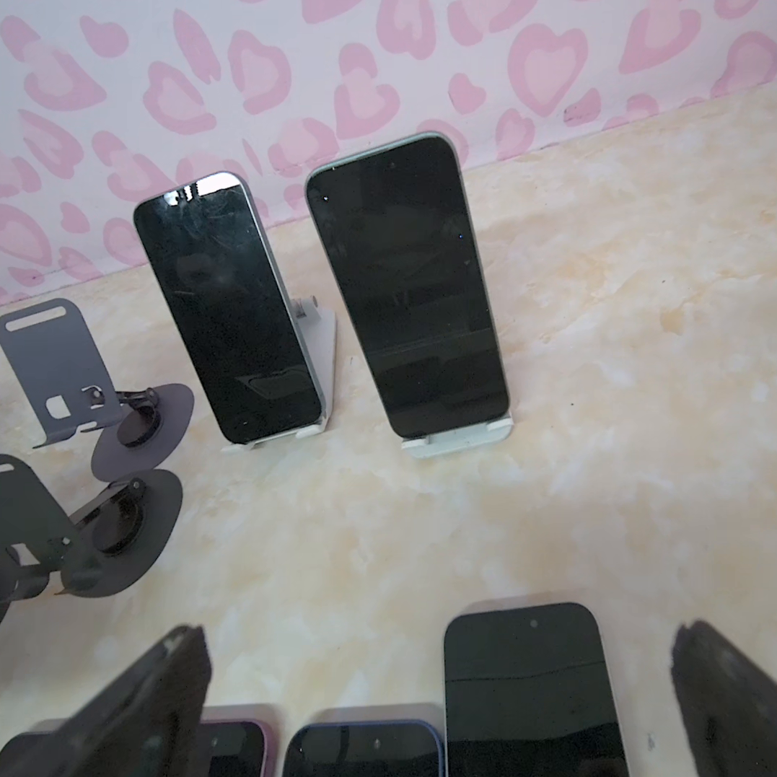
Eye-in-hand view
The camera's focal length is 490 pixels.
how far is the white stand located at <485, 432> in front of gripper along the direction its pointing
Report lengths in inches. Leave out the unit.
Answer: 7.0
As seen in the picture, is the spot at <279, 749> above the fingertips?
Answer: no
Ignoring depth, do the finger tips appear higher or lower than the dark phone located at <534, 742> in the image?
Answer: higher
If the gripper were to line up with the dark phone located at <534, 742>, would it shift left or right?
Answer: right
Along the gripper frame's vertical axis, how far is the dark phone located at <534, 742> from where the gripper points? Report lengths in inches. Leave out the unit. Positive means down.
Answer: 4.7
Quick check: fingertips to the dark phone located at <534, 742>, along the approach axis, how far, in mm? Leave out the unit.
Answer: 50
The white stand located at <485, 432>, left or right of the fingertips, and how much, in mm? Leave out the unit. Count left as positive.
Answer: -28
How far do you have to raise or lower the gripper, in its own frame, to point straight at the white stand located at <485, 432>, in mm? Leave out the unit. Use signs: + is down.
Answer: 66
